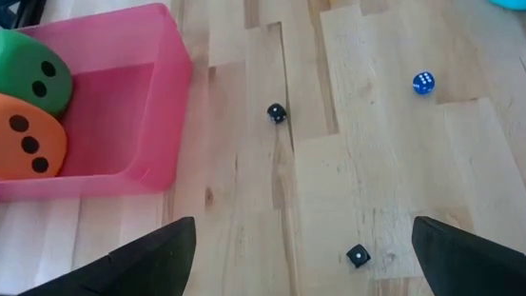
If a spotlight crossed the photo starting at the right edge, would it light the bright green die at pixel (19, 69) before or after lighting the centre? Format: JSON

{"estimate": "after"}

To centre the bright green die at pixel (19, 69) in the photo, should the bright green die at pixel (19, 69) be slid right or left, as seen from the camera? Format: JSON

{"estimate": "right"}

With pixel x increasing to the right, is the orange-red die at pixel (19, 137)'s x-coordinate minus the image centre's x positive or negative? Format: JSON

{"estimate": "negative"}

